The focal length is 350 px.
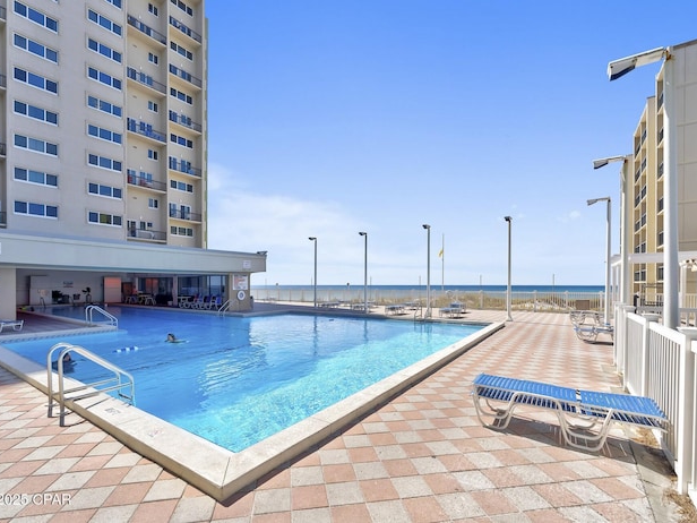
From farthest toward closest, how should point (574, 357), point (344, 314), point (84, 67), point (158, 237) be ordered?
point (158, 237)
point (84, 67)
point (344, 314)
point (574, 357)

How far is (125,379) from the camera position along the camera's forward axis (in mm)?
7761

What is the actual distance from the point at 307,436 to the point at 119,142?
90.9 ft

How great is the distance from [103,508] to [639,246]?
1324 inches

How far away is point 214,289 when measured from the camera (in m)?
21.7

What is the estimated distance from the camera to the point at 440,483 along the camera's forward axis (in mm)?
2794

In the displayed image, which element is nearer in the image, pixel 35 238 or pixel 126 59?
pixel 35 238

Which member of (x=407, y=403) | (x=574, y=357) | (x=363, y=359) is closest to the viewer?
(x=407, y=403)

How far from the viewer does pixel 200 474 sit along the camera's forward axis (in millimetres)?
2741

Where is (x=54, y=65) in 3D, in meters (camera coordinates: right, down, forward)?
(-17.75, -11.84, 20.77)

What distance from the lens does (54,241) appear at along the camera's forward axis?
43.0ft

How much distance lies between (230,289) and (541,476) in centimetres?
1941

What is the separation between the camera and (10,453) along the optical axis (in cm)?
330

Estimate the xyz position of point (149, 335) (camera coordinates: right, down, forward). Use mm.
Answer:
(-7523, 2809, 13043)

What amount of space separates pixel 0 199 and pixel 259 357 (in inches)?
780

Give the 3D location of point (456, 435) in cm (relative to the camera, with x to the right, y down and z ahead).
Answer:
(114, 185, 370)

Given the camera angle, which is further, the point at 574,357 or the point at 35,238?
the point at 35,238

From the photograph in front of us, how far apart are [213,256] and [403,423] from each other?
1690 cm

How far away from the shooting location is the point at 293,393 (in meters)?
7.04

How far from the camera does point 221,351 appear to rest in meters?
10.8

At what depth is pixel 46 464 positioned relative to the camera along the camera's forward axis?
3099mm

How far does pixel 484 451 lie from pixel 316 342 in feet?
30.2

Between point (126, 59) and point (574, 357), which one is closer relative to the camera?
point (574, 357)
